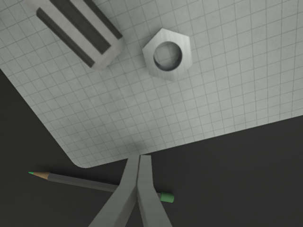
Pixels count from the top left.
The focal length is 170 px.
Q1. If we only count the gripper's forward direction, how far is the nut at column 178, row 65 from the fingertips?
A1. approx. 0.9 centimetres

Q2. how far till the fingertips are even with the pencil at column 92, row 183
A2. approx. 1.9 centimetres

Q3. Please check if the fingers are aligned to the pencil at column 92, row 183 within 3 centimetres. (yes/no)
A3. no

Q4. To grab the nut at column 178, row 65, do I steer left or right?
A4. right

